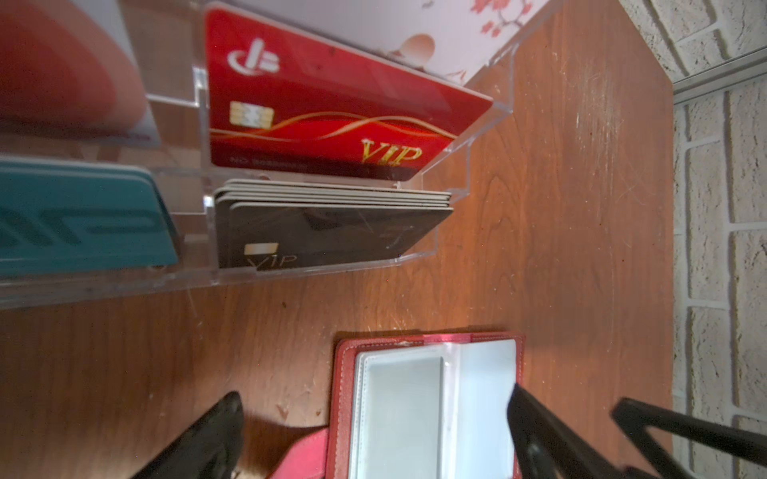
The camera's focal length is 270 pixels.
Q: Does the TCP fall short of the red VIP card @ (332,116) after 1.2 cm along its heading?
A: Yep.
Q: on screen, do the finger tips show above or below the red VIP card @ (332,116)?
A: Below.
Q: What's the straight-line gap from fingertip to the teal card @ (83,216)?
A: About 9.7 cm.
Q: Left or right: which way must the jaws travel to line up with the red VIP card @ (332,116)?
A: Left!
